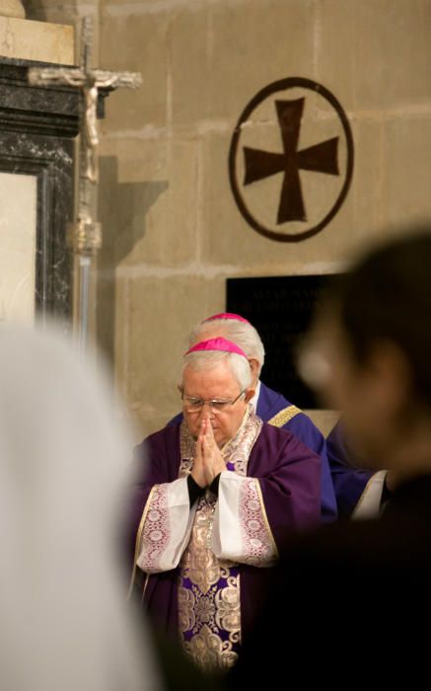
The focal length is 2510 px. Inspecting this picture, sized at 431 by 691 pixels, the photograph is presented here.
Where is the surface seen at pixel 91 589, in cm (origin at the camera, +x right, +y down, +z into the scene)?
(-11, 22, 224)

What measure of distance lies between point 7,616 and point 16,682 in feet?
0.22

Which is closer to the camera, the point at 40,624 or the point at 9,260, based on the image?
the point at 40,624

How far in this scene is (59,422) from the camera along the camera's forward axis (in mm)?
2283

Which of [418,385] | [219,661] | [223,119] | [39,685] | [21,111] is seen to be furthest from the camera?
[223,119]

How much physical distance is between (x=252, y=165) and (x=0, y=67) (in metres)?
2.53

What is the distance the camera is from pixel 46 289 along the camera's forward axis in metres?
13.6

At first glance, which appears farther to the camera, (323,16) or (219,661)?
(323,16)

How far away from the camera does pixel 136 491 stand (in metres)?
9.39

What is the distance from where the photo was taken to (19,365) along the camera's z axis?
2.28 m

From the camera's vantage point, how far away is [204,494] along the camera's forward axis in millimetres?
9500

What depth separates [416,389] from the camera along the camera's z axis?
3.25 metres

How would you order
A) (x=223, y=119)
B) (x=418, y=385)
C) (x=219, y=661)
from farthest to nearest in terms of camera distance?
1. (x=223, y=119)
2. (x=219, y=661)
3. (x=418, y=385)

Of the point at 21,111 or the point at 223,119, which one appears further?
the point at 223,119

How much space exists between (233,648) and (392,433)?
19.3 feet

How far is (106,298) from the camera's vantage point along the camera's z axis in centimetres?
1645

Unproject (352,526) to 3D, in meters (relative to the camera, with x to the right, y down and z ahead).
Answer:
(0.17, 0.22, 3.08)

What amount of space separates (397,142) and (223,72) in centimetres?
164

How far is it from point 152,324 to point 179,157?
3.55 feet

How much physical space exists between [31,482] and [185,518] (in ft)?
23.0

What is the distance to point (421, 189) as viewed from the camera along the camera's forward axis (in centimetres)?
1442

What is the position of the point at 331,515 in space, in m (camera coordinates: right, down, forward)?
(0.46, 0.68, 10.00)

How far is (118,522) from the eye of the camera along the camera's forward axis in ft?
7.69
